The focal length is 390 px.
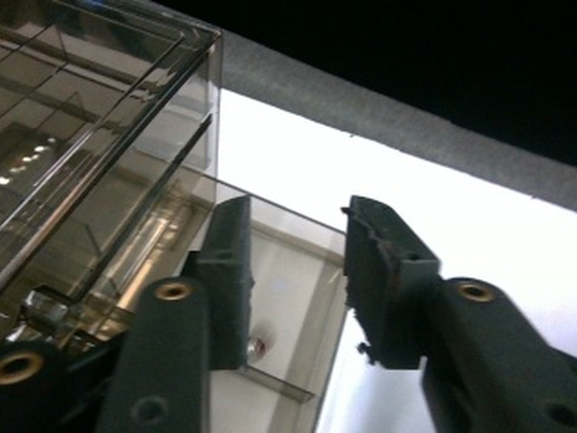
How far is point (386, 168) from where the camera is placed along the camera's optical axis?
0.847 feet

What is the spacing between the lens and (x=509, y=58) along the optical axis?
106.7 centimetres

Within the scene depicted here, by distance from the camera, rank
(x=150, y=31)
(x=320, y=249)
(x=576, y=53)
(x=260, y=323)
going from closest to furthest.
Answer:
(x=150, y=31) → (x=260, y=323) → (x=320, y=249) → (x=576, y=53)

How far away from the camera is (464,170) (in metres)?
1.18

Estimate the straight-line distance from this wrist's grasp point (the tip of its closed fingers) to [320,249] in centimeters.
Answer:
10.2

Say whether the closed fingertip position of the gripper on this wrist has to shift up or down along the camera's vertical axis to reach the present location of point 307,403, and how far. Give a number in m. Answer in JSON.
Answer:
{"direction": "down", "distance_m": 0.073}

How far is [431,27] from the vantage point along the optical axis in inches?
42.46

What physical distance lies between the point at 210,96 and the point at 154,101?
41 mm

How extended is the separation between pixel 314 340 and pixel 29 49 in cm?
18.0

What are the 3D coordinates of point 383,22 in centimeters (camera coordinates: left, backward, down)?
(-26.4, -111.7, -54.6)

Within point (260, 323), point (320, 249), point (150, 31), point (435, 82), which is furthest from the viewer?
point (435, 82)

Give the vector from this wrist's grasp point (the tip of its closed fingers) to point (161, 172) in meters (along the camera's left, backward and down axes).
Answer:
(0.048, -0.025, -0.024)

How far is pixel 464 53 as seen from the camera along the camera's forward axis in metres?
1.10

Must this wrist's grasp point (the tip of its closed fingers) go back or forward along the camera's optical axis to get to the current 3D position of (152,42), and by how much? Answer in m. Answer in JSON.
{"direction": "forward", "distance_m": 0.024}

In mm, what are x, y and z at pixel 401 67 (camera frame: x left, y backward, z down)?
(-336, -1198, -448)

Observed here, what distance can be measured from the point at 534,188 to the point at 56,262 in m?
1.35

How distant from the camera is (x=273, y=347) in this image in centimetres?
18.0

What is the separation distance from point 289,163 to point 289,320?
0.10m

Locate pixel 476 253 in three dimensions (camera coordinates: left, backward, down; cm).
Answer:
(-10.8, -23.3, 2.1)

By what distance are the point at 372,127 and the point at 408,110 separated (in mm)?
164

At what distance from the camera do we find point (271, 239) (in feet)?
0.69

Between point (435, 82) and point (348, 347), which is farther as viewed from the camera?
point (435, 82)

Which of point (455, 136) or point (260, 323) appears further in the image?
point (455, 136)

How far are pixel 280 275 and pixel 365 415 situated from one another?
0.07m

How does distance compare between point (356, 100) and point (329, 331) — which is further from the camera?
point (356, 100)

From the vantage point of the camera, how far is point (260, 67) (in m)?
1.26

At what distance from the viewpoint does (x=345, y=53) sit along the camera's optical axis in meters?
1.24
